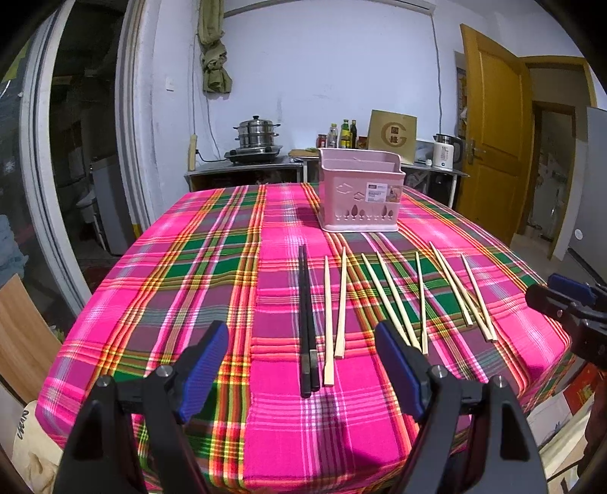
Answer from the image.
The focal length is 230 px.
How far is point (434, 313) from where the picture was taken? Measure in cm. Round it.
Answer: Approximately 22 cm
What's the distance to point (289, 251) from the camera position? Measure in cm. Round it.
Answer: Approximately 35 cm
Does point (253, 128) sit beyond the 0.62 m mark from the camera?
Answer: Yes
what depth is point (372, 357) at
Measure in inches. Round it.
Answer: Approximately 7 in
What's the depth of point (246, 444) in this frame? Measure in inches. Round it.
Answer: Approximately 5 in
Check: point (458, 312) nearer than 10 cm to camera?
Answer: No
